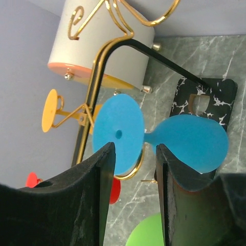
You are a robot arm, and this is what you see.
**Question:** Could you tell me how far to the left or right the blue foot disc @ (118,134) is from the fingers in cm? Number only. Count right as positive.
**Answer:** -2.1

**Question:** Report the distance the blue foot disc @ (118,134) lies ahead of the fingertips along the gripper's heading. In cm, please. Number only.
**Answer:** 3.1

